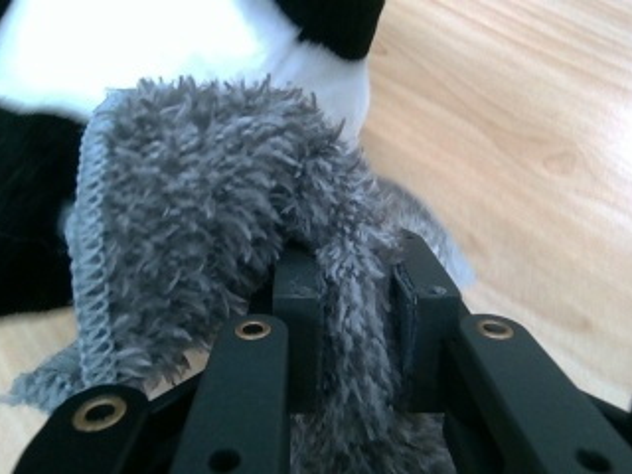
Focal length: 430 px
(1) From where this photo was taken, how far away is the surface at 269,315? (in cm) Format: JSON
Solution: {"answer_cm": 7.5}
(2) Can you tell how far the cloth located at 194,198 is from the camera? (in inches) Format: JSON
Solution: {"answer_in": 3.5}
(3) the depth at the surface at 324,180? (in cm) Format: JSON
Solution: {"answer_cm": 8.8}
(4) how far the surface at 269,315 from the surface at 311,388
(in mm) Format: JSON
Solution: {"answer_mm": 15}
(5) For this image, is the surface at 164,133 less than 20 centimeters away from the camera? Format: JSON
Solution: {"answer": true}
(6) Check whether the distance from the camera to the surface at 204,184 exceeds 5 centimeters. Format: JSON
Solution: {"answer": true}
